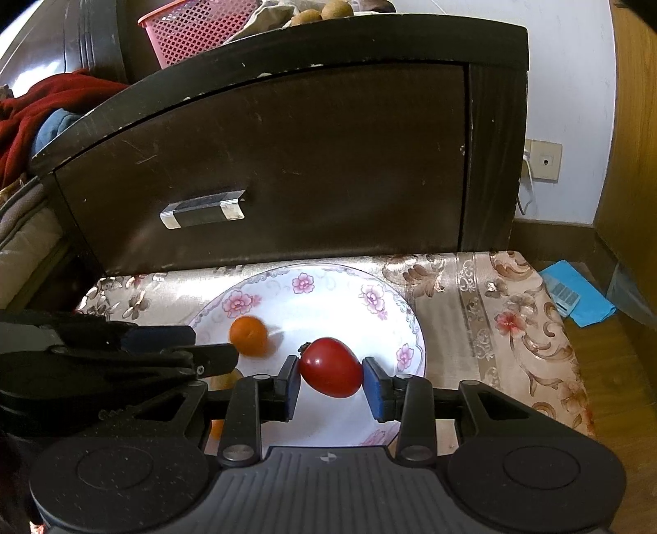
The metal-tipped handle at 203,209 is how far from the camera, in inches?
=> The depth is 9.6 in.
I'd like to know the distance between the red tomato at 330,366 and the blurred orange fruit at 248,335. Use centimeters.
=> Somewhere around 10.5 cm.
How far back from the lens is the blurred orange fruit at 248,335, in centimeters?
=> Somewhere near 22.2 cm.
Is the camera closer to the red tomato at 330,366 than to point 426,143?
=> yes
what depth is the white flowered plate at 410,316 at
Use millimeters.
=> It's roughly 193 mm from the lens.
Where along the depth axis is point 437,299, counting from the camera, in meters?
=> 0.242 m from the camera.
